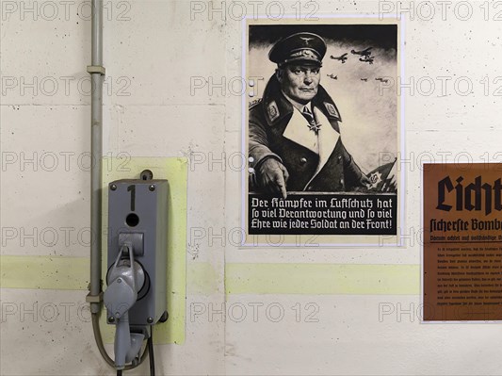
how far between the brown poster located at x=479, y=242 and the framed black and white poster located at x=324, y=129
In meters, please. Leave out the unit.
0.358
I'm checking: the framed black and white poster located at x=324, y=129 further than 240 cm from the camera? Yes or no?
no
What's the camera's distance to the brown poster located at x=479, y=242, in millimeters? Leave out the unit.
1091
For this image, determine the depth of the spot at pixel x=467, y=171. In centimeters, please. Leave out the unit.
109.1
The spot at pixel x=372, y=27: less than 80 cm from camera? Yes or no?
no
